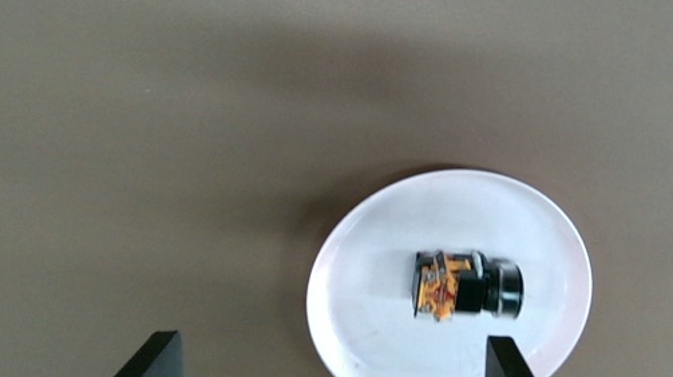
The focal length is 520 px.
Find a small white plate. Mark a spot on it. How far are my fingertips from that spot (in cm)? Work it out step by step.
Where the fingertips would meet: pixel (338, 348), depth ≈ 16.4 cm
Small white plate: pixel (418, 368), depth ≈ 36.9 cm
Forward = object depth − fingertip depth = 36.9 − 16.4 = 20.5 cm
Right of the fingertips ≈ 4.3 cm
Down from the fingertips ≈ 8.9 cm
Straight-line distance = √(forward² + right² + down²) = √(20.5² + 4.3² + 8.9²) = 22.8 cm
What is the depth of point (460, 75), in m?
0.308
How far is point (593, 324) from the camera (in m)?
0.366
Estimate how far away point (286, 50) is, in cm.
29.9
